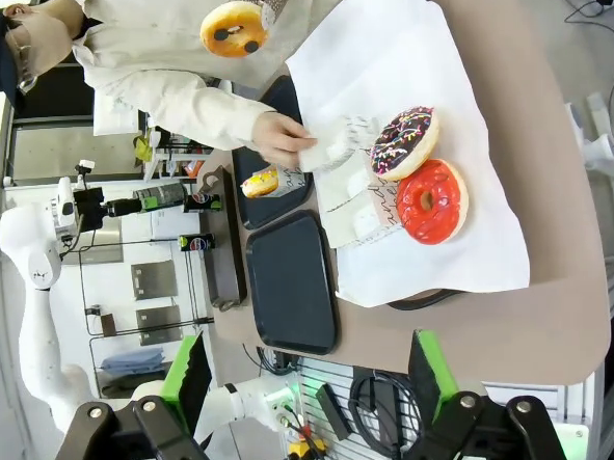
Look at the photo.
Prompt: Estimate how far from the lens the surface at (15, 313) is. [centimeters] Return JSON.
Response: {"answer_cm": 352.5}

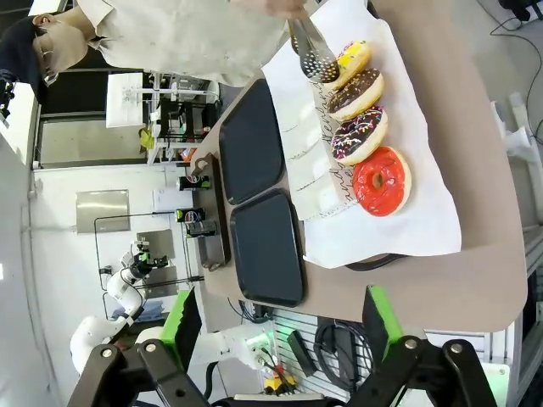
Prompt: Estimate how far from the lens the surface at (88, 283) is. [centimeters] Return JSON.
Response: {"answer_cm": 394.2}

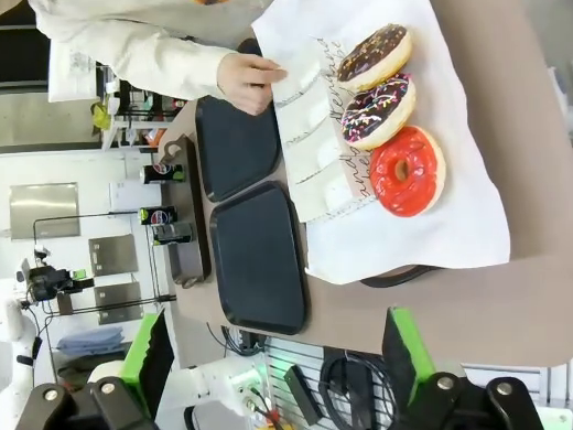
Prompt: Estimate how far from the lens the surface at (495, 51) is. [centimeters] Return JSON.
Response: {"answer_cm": 32.6}

